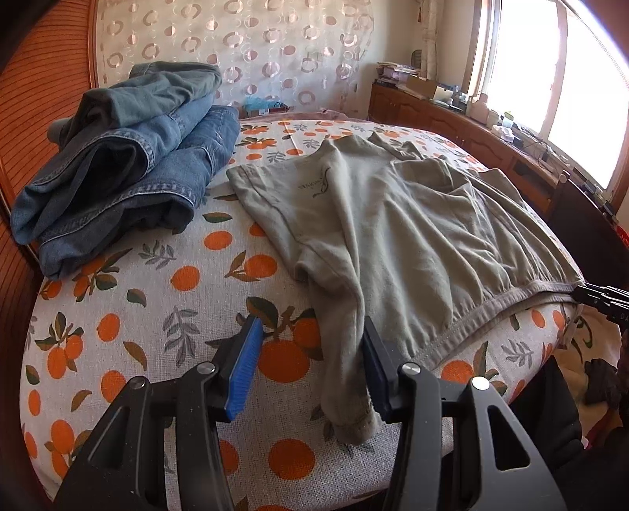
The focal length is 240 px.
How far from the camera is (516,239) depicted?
19.3 centimetres

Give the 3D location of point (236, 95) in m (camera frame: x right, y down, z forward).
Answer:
(-0.586, -1.374, 1.561)

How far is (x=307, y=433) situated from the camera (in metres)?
0.094

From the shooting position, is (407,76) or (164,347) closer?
(164,347)

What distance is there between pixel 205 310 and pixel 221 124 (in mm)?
235

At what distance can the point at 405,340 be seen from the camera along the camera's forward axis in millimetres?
123

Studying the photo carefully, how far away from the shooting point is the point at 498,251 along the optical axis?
179 millimetres

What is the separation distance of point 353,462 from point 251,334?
0.079 meters

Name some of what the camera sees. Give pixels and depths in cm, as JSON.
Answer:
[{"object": "grey pants", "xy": [393, 244], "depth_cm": 16.7}, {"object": "orange-print bedspread", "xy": [130, 310], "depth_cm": 12.5}]

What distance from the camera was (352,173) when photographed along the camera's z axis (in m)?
0.227

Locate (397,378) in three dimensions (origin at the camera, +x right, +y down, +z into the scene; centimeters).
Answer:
(3.0, 3.9, 7.2)

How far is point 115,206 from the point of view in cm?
12.6

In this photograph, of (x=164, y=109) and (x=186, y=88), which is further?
(x=186, y=88)

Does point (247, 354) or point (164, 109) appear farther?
point (164, 109)

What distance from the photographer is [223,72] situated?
4.457 feet

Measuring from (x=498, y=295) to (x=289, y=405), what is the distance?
168 millimetres

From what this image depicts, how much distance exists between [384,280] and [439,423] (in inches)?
4.02

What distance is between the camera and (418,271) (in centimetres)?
15.3
